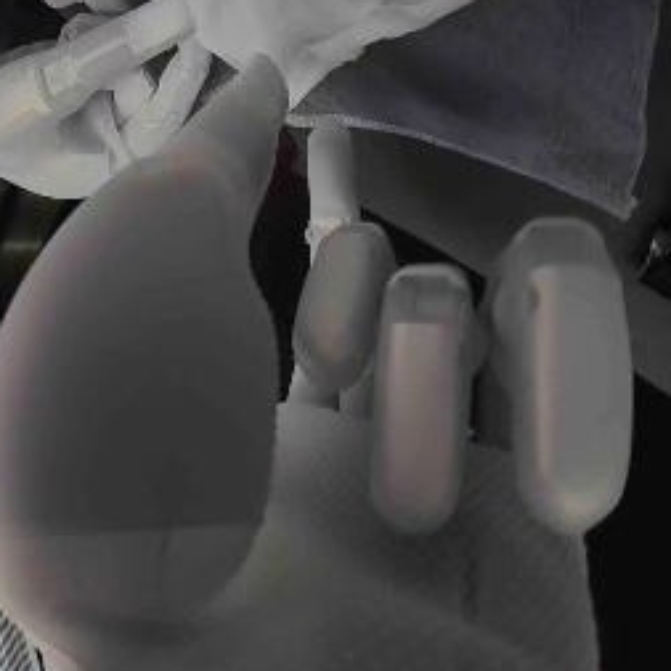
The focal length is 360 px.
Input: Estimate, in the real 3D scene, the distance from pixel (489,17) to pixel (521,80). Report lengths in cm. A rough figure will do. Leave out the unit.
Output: 2
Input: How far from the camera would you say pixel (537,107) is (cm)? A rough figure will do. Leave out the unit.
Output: 11
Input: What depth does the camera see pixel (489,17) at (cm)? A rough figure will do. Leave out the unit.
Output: 9
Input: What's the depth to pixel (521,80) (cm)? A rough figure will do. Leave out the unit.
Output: 10
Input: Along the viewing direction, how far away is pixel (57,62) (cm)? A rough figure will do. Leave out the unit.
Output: 11
